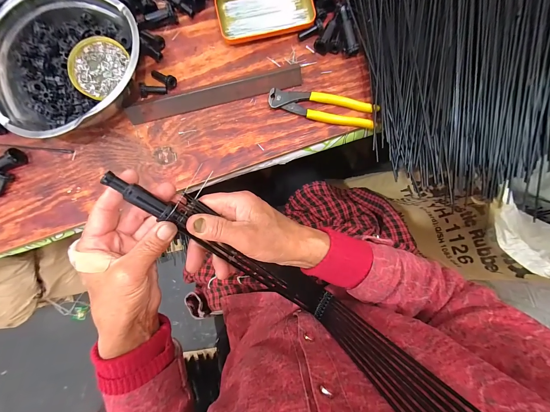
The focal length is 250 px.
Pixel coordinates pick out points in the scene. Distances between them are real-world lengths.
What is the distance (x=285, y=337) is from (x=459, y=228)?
595mm

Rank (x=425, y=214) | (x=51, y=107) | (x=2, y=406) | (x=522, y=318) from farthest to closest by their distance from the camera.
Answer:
1. (x=2, y=406)
2. (x=425, y=214)
3. (x=51, y=107)
4. (x=522, y=318)

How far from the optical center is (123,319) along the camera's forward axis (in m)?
0.225

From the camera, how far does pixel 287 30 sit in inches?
15.33

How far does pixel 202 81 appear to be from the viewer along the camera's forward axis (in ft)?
1.273

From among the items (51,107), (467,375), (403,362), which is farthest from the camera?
(51,107)

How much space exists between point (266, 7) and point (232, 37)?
0.245 feet

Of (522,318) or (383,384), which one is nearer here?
(383,384)

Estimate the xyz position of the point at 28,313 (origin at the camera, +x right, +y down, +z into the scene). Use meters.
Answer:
(-0.811, 0.353, 0.823)

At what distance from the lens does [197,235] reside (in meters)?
0.246

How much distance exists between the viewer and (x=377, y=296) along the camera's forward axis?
0.948 ft

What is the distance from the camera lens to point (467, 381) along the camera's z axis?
0.540ft

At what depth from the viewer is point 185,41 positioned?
1.310ft

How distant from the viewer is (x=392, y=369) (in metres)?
0.201

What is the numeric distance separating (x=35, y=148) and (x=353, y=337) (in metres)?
0.520

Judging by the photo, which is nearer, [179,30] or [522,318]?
[522,318]

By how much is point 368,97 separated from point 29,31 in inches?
19.62

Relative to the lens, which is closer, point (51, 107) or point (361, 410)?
point (361, 410)

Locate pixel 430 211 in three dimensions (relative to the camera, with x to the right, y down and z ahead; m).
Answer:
(0.437, 0.017, 0.704)

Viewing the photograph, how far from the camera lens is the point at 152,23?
0.394 metres

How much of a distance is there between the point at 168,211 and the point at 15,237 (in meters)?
0.328

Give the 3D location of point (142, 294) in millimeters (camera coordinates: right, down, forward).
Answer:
(-121, 81, 228)

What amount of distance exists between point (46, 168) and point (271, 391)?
44.6cm
